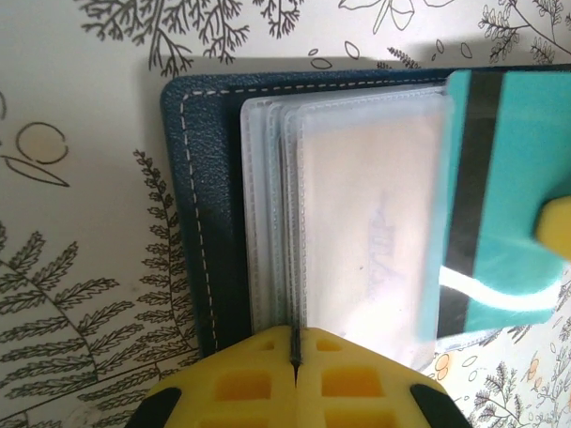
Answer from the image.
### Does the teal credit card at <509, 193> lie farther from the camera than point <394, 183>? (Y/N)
Y

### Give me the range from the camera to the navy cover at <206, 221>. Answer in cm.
7.7 centimeters or so.

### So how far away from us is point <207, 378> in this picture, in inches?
Somewhere near 2.6 inches.

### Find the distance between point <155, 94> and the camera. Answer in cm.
I'd estimate 7.1 centimeters.

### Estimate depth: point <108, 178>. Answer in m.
The camera is 0.070 meters from point <108, 178>.

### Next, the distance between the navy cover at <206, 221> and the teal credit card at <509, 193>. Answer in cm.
approx 9.5 centimeters

